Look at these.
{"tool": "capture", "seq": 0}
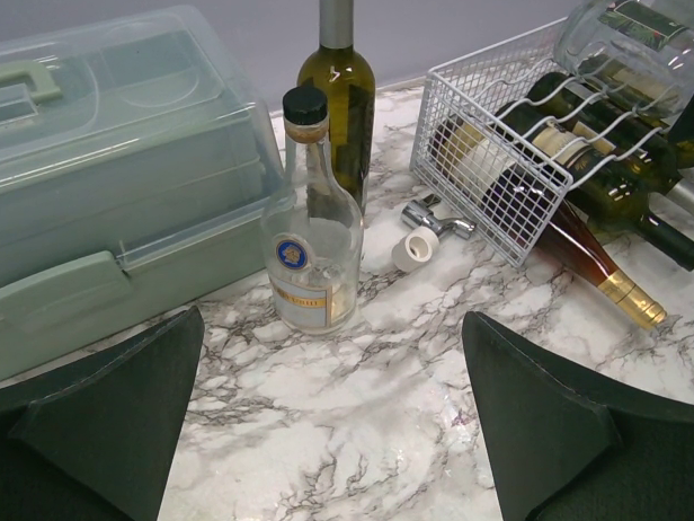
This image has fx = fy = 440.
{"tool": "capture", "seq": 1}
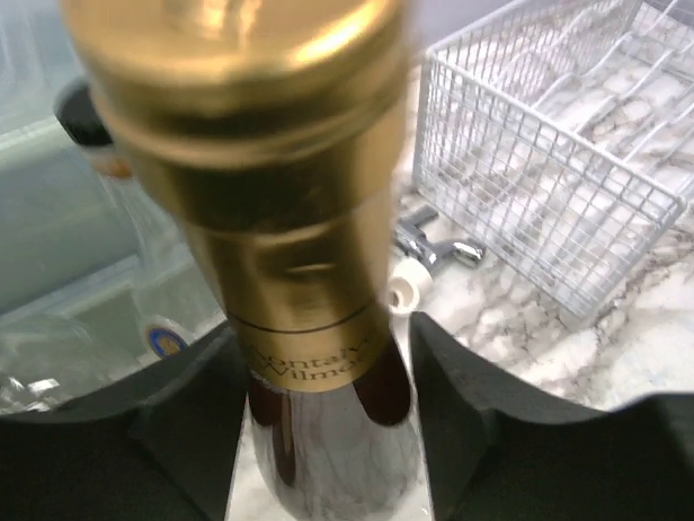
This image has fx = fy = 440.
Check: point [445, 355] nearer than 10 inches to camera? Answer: Yes.
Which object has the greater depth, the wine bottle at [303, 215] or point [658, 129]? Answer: point [658, 129]
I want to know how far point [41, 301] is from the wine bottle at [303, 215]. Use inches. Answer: 10.1
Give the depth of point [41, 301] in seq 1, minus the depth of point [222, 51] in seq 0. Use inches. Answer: -4.9
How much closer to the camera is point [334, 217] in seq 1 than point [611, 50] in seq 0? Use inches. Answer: 15.7
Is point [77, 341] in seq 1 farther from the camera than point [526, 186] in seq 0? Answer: No.
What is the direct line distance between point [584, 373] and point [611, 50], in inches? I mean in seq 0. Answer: 21.1
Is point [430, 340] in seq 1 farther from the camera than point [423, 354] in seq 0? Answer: No.
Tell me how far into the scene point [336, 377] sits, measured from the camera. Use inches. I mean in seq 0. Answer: 17.2
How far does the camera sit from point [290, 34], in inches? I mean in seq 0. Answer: 23.8
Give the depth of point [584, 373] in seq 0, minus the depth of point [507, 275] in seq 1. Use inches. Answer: -11.7
